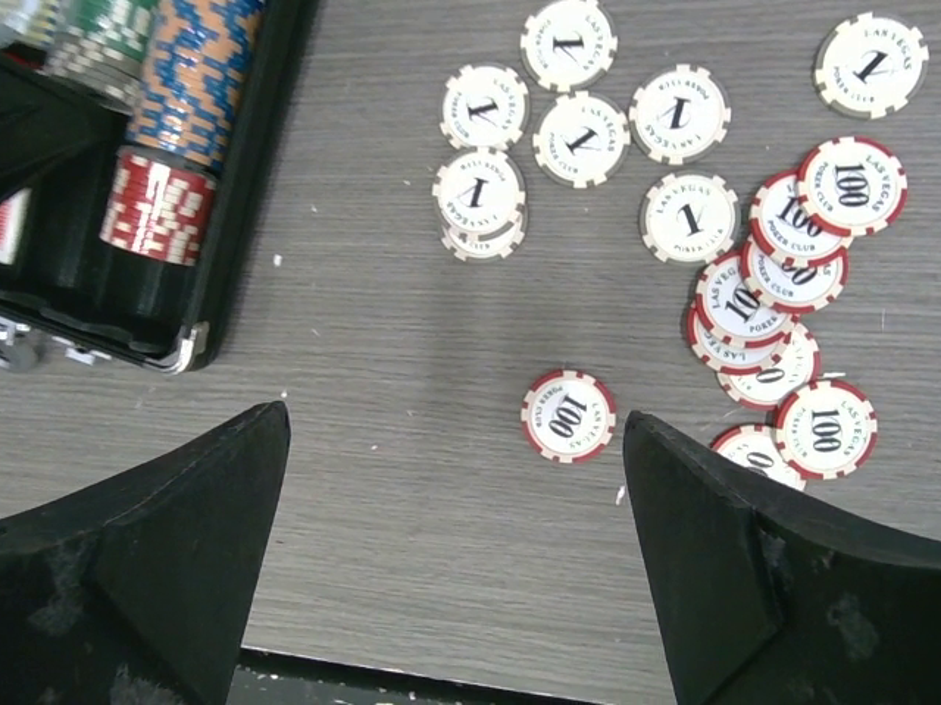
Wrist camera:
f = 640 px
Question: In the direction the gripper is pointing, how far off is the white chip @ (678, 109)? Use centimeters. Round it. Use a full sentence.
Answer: Projected onto the approach axis, the distance from the fingertips to the white chip @ (678, 109) comes to 16 centimeters.

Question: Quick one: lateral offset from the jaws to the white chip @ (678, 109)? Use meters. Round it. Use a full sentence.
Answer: The horizontal offset in the image from the tool tip to the white chip @ (678, 109) is 0.09 meters right.

